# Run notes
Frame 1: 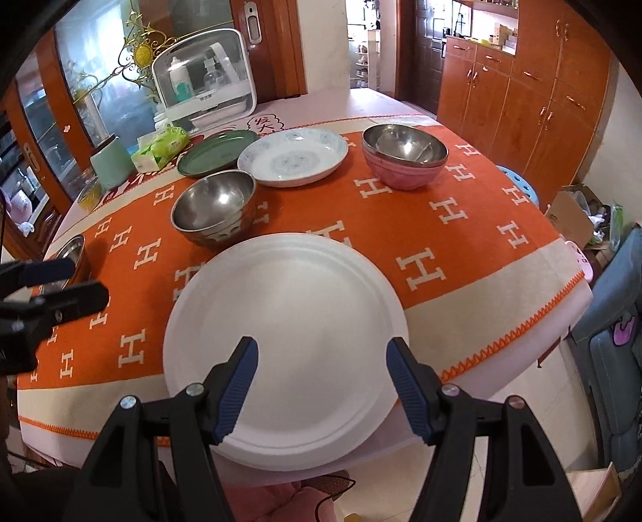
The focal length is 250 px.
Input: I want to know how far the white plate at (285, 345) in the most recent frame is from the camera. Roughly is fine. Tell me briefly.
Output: That's 21 centimetres.
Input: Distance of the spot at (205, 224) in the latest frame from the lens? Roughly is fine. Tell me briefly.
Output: 27 centimetres or so.
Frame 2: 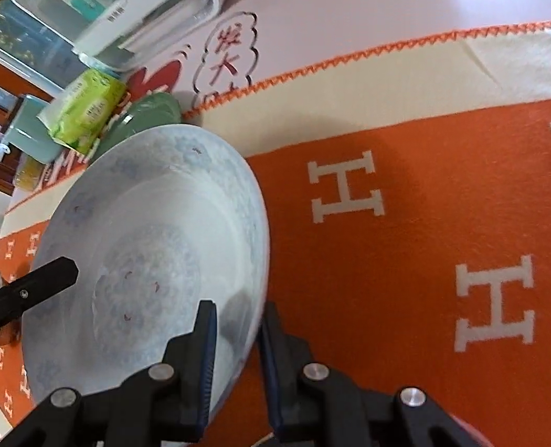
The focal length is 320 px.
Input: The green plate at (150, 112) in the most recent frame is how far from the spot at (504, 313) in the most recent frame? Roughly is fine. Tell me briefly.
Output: Best guess: 37 centimetres.
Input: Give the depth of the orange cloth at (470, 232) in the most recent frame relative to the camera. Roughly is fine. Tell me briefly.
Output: It's 15 centimetres away.
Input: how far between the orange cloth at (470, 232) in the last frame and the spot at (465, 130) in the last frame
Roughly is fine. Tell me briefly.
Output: Just about 7 centimetres.
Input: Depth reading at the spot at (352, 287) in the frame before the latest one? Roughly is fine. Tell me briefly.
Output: 23 centimetres.
